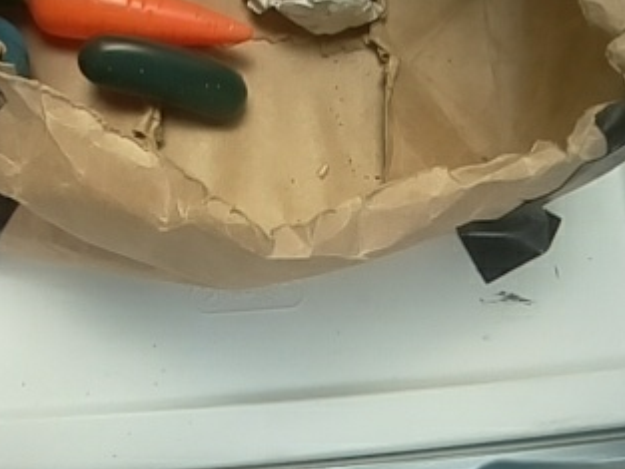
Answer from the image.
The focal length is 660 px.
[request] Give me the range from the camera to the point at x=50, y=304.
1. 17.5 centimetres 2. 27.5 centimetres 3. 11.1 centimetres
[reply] 2.
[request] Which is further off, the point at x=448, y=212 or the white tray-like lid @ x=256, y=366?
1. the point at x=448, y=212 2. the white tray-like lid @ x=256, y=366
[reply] 2.
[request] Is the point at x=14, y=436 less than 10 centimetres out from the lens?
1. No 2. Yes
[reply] 1.
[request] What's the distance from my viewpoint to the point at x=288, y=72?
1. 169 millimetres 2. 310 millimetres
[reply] 2.
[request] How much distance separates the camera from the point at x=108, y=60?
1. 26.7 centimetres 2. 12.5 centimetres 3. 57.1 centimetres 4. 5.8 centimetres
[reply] 1.
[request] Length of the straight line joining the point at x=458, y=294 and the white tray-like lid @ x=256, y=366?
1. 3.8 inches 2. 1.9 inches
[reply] 1.
